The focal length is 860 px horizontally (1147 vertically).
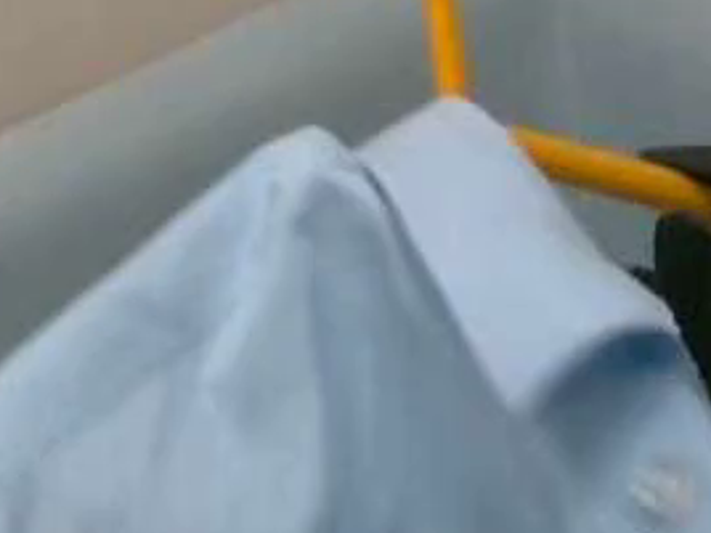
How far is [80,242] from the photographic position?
57.8cm

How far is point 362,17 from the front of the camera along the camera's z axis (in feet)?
2.265

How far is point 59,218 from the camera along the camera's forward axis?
56.8 cm

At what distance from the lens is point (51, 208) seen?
0.566m

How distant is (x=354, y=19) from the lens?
687mm

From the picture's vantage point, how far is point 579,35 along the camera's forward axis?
74.6cm

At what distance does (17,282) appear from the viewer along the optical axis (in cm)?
55.7

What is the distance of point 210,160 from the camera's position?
631mm
